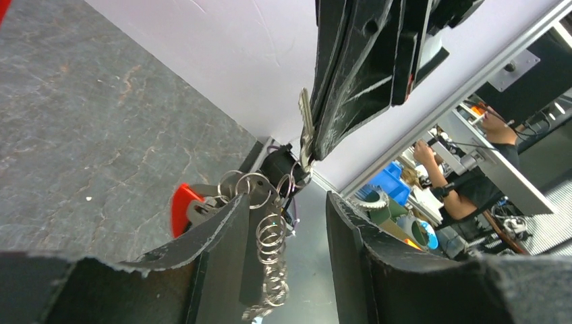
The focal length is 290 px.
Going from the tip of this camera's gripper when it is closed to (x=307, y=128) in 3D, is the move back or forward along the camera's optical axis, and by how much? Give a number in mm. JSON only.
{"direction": "forward", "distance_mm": 19}

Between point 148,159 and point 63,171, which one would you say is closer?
point 63,171

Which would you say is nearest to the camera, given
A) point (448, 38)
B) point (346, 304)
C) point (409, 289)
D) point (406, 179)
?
point (409, 289)

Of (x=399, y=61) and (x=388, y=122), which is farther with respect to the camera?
(x=388, y=122)

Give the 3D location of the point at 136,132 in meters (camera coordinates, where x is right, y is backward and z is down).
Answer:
(-0.286, -0.537, -0.056)

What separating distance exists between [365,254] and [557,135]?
5.49m

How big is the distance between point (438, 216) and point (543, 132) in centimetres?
416.2

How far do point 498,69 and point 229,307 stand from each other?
0.85 metres

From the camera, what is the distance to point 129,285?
0.04m

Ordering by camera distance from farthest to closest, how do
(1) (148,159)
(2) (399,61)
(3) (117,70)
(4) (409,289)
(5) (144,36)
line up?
(5) (144,36)
(3) (117,70)
(1) (148,159)
(2) (399,61)
(4) (409,289)

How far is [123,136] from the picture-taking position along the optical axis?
0.51 m

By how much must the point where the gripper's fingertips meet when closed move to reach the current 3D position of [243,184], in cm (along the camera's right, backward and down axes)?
(-3.0, -4.9, -0.4)

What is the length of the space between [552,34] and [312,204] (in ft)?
2.56

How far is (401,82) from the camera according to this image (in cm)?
20.5

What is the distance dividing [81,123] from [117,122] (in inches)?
2.28

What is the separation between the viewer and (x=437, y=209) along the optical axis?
4.554ft

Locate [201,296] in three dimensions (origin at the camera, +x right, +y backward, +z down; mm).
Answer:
(-21, -70, 32)

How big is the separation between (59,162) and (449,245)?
4.17 metres

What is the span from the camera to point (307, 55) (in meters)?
0.76

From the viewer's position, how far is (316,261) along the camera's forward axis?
628 millimetres

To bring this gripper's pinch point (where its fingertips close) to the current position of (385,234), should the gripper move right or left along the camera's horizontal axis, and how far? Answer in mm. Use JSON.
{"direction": "right", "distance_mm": 32}

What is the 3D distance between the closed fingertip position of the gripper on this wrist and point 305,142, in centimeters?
3.9

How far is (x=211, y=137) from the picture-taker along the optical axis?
690 mm

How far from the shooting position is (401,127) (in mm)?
813

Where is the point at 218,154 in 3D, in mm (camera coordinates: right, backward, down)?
(-164, -658, -17)

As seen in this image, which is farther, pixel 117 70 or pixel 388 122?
pixel 388 122

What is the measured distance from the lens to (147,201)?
0.45m
